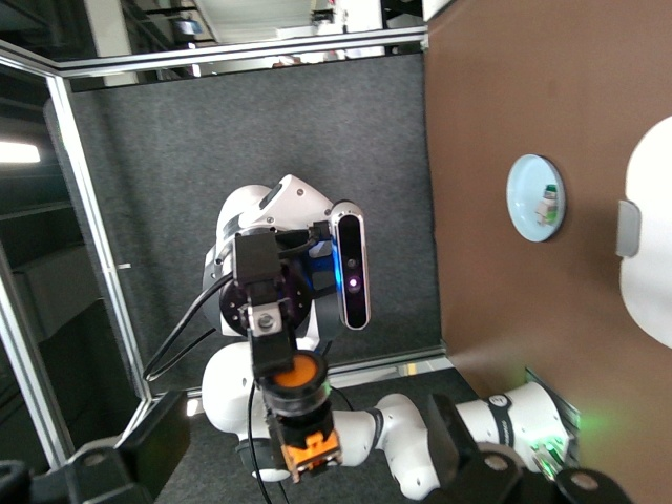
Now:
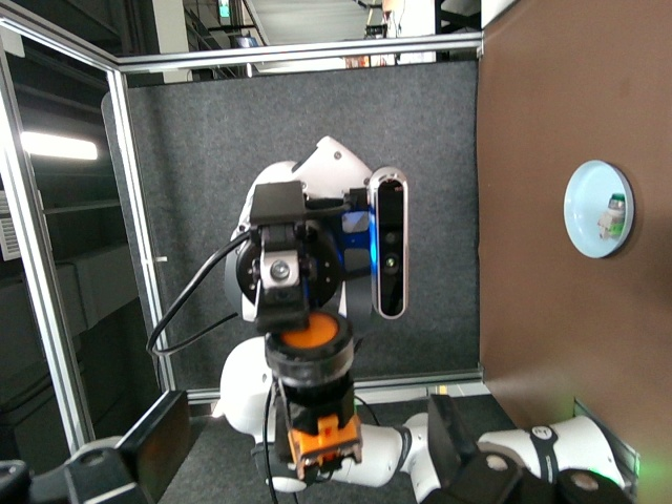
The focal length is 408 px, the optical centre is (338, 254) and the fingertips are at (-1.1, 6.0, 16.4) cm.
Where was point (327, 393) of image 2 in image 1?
[312, 417]
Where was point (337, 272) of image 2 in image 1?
[308, 296]
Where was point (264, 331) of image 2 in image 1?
[259, 375]
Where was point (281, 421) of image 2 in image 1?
[274, 437]
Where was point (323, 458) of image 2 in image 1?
[313, 464]
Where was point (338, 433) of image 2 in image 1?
[323, 444]
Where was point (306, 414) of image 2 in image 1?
[296, 434]
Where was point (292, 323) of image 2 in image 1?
[281, 368]
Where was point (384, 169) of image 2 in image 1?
[342, 205]
